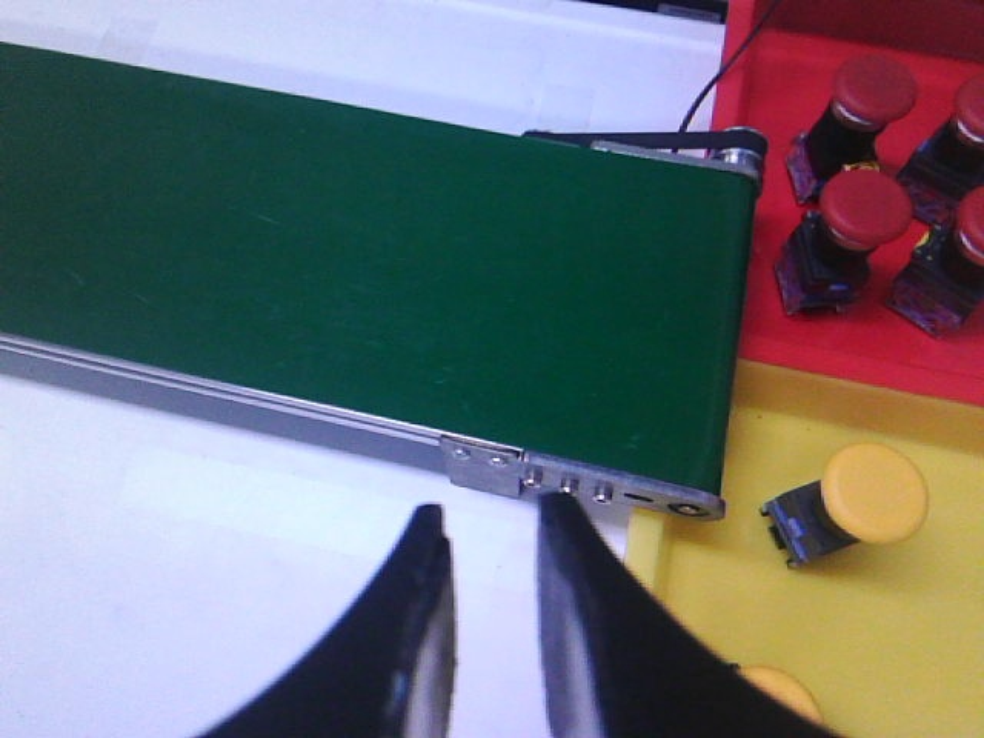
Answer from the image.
Prompt: Coming at the yellow button @ [872, 491] from the side nearest the gripper: is that from the left or right in the image?
Response: Left.

Prompt: Which side, left or right, should the arm veer to deliberately nudge the yellow button @ [872, 491]?
Response: Right.

Prompt: Which side of the photo is the yellow tray @ [877, 626] on, left or right?
Response: Right.

